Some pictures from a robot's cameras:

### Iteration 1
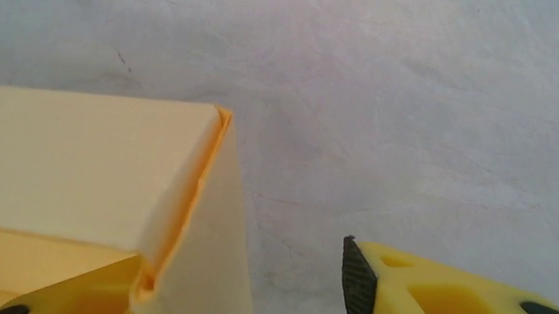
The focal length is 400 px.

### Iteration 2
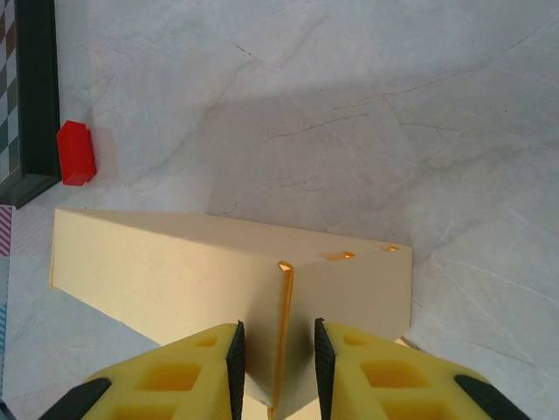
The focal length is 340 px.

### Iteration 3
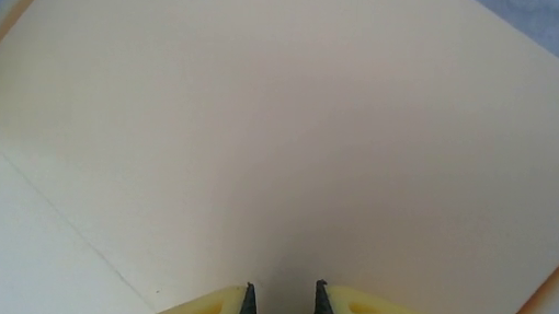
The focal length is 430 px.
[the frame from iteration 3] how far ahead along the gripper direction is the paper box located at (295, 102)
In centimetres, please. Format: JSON {"estimate_cm": 6.4}
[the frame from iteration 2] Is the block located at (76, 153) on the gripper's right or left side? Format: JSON {"estimate": "left"}
